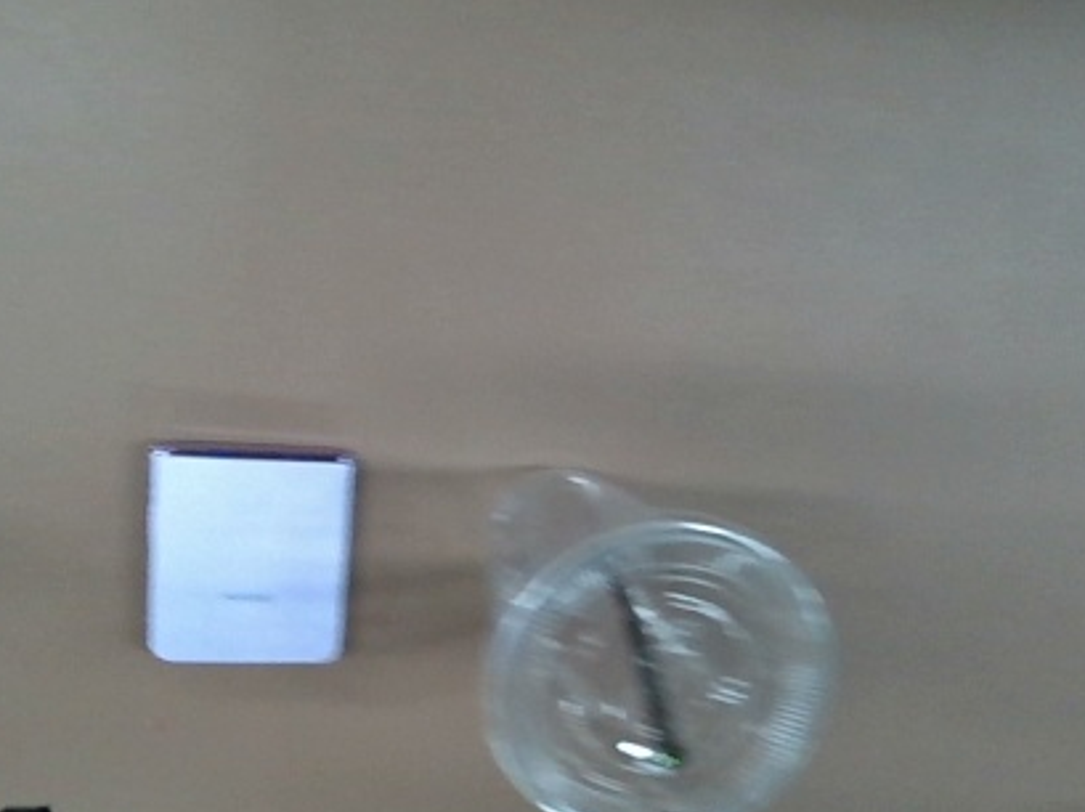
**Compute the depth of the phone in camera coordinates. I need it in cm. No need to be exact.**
40 cm.

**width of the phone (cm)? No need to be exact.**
8 cm.

